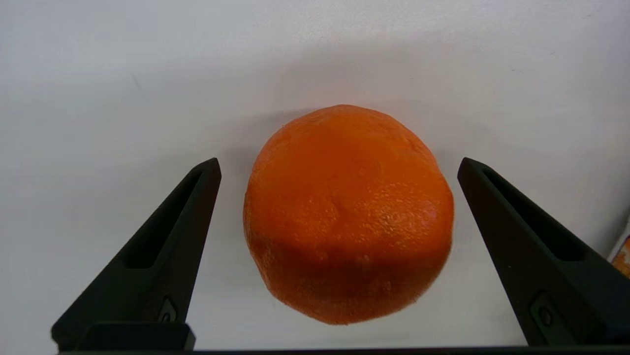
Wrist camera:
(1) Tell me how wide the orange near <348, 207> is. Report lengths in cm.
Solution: 6.2 cm.
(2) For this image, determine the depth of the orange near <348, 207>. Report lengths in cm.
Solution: 8.3 cm.
